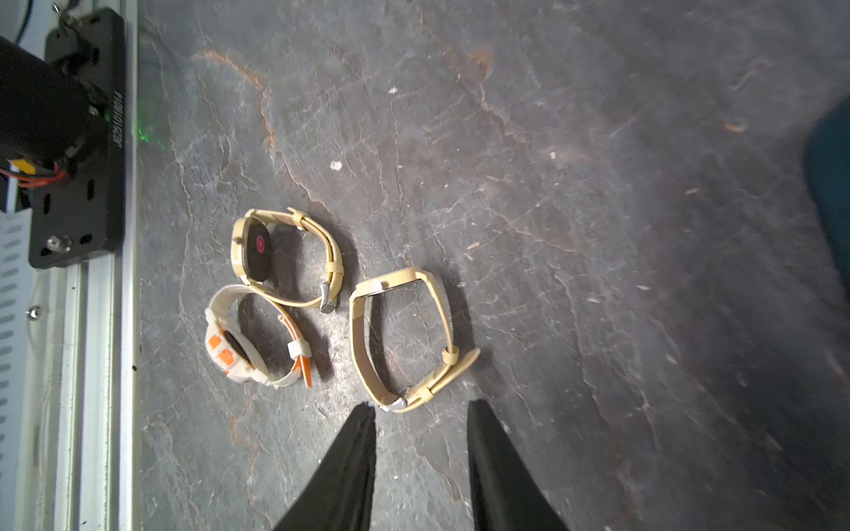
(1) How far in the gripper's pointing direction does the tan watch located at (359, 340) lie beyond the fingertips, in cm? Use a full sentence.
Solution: The axial distance from the jaws to the tan watch located at (359, 340) is 6.1 cm.
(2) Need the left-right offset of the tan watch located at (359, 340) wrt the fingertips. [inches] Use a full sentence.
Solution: To line the gripper up with the tan watch located at (359, 340), it needs to move 1.3 in to the left.
